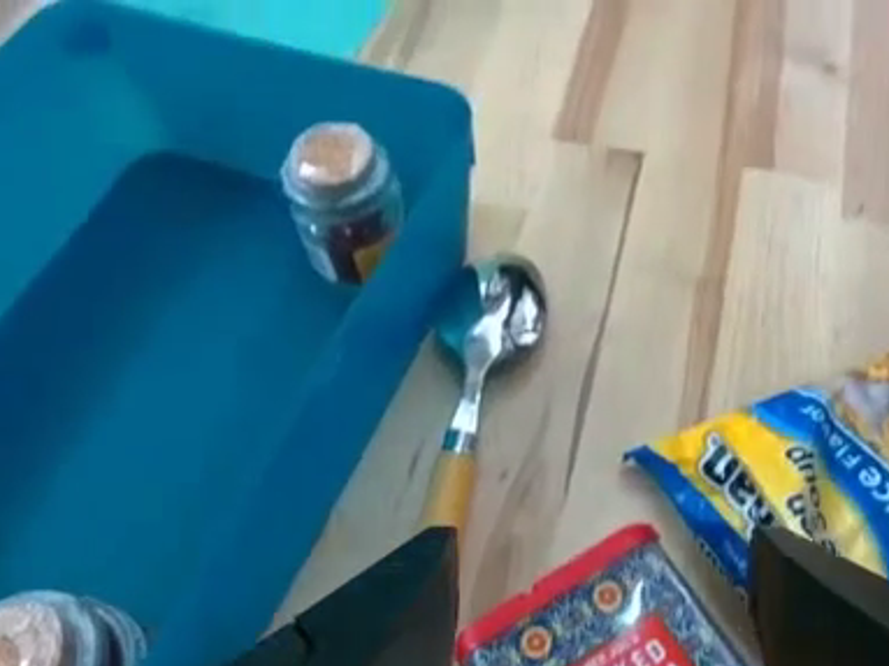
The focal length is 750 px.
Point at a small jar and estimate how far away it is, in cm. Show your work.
Location: (340, 184)
Endpoints: (296, 219), (397, 184)
Size in pixels = √((397 - 296)² + (219 - 184)²) = 107 px
Physical size ≈ 3.8 cm
Depth = focal length · physical size / size in pixels = 750 · 3.8 / 107 = 26.6 cm
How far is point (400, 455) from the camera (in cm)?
27.3
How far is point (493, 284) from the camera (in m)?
0.301
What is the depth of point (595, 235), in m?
0.317
